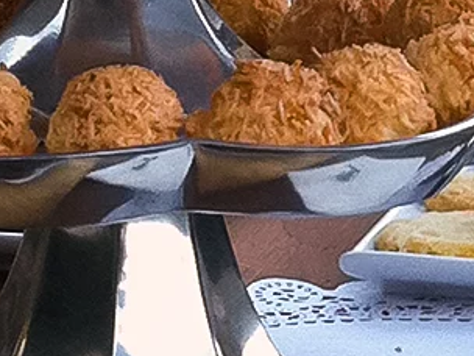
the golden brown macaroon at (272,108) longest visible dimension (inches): 2.1
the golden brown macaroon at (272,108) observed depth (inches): 41.8
